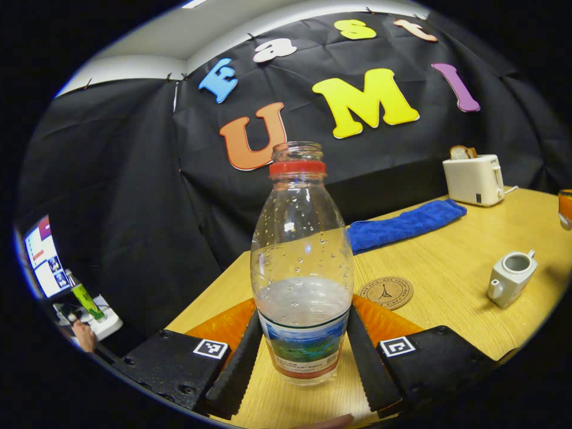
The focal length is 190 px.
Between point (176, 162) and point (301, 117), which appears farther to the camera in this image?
point (176, 162)

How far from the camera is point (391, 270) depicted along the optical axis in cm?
28.5

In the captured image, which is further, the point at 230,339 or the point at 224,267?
the point at 224,267

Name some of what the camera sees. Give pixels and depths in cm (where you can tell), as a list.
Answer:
- white teapot (511, 277)
- round coaster (385, 292): 22.5 cm

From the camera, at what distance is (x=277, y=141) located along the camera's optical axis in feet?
2.08

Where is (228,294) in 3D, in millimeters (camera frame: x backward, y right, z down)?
(-396, -141, 211)

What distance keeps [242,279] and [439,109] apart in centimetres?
93.7

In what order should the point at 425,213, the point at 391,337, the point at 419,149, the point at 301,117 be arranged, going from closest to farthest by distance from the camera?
the point at 391,337 → the point at 425,213 → the point at 419,149 → the point at 301,117

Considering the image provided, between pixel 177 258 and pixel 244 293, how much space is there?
43.8 cm

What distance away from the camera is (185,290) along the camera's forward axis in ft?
2.08

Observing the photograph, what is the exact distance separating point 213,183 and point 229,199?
109 millimetres

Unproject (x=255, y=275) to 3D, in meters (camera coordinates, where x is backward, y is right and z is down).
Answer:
(-0.090, -0.016, 0.035)

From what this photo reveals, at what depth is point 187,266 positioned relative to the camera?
2.204 ft

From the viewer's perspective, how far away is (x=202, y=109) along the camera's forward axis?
28.41 inches

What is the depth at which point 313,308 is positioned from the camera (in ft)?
0.26

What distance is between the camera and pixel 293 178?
0.280 feet

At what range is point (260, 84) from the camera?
0.63m

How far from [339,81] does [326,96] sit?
0.10 m
